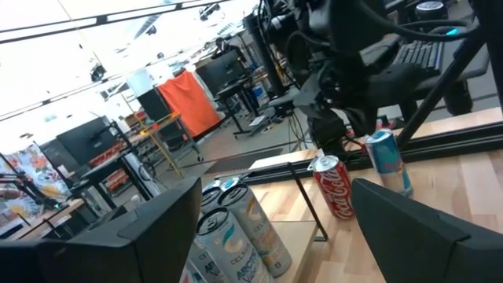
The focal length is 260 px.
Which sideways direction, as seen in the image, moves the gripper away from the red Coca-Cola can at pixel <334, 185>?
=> left
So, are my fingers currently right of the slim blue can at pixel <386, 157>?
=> no
